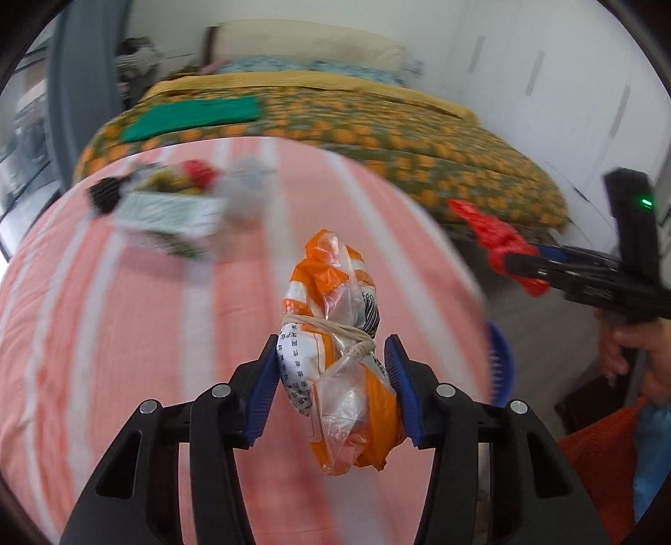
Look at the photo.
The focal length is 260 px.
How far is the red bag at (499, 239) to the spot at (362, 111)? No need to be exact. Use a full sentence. Between the red bag at (499, 239) and the spot at (362, 111), the distance is 73 centimetres.
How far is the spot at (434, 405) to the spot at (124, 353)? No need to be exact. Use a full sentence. Between the spot at (434, 405) and the spot at (124, 353), the distance is 21 centimetres.
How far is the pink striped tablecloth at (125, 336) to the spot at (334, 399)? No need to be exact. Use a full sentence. Between the pink striped tablecloth at (125, 336) and the spot at (334, 399), the distance is 18 centimetres.
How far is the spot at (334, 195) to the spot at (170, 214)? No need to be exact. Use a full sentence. Between the spot at (334, 195) and the spot at (170, 214), the distance is 21 centimetres.
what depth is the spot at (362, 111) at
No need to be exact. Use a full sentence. In this image, the depth of the spot at (362, 111) is roughly 70 centimetres.
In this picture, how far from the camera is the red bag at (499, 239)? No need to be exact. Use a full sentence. The distance between the lens and the red bag at (499, 239) is 19 centimetres.
